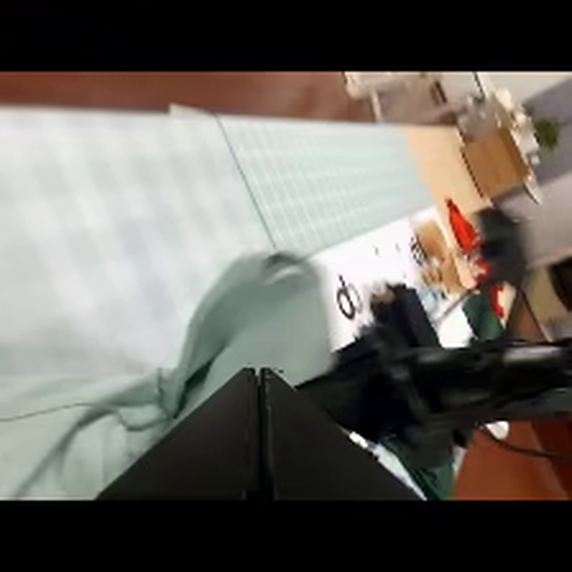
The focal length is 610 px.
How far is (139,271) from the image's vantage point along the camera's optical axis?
685 millimetres

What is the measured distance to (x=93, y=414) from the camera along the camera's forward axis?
571mm

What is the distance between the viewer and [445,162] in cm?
213.7

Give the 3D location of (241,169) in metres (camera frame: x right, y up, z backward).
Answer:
(-0.039, 0.196, -0.952)

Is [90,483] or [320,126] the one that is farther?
[320,126]

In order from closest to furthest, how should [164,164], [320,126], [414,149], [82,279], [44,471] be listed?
1. [44,471]
2. [82,279]
3. [164,164]
4. [320,126]
5. [414,149]

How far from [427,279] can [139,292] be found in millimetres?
984

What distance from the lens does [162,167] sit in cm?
78.3

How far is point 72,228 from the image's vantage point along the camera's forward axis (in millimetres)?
626

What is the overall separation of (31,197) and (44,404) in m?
0.20

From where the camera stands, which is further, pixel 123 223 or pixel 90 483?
pixel 123 223

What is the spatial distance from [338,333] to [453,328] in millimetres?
597

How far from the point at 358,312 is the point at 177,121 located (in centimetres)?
47.4

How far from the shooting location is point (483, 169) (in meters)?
2.47

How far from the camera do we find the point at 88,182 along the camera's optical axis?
664mm

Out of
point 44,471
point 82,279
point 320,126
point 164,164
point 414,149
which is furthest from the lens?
point 414,149

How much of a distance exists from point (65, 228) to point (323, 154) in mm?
741

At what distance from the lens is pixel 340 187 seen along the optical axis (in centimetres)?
126.6

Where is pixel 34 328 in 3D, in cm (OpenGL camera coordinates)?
(-20.8, -2.9, -55.1)

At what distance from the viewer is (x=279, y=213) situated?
39.69 inches

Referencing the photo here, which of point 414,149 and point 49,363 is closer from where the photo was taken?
point 49,363

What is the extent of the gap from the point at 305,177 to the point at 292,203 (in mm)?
105

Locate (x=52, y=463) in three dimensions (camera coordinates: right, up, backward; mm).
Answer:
(-182, -143, -521)
